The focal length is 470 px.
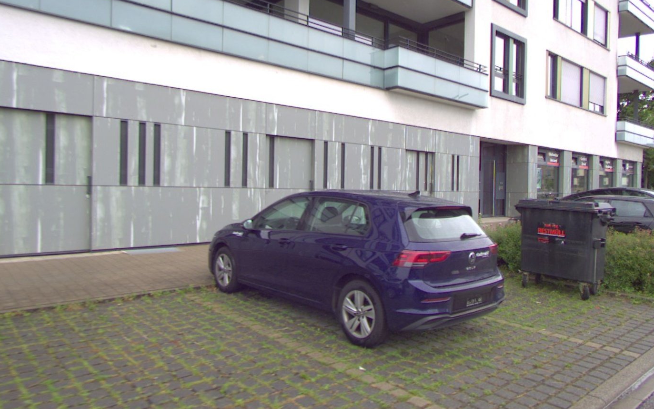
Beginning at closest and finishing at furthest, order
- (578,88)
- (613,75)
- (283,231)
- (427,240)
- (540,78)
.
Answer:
(427,240) < (283,231) < (540,78) < (578,88) < (613,75)

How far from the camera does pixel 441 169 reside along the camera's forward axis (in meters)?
16.0

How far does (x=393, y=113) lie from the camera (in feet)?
46.7

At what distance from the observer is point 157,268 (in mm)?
7400

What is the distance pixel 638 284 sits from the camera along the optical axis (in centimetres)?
754

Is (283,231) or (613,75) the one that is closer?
(283,231)

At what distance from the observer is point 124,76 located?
896 cm

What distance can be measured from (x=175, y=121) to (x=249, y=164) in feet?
6.50

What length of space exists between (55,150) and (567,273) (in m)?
8.72

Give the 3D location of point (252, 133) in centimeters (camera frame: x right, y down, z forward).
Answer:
(-173, -159, 1095)

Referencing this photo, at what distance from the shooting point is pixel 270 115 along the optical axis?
11.3 meters

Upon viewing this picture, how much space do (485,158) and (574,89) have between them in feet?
24.1

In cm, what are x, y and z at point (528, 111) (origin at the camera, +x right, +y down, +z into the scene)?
(837, -370, 1983)

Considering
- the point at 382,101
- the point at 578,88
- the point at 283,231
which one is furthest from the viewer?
the point at 578,88

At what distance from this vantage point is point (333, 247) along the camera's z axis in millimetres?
4950

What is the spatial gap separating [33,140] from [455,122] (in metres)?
12.8

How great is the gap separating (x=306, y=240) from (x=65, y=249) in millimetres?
5664

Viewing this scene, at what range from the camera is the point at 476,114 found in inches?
679

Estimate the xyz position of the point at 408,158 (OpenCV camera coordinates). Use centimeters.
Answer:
(257, -140, 1503)

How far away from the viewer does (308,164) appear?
12325mm

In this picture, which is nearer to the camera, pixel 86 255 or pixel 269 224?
pixel 269 224

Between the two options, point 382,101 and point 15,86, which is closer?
point 15,86

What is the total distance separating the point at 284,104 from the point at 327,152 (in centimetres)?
180
